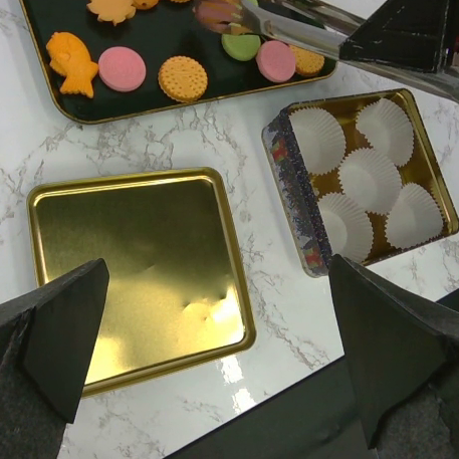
**Question:** From the camera's view, the orange fish is on which side of the orange swirl cookie at x=309, y=62: right or left?
**Answer:** Left.

**Question:** An arrow drawn on the photo from the orange swirl cookie at x=309, y=62 to the orange fish points which way horizontally, right or left?
**Answer:** Left.

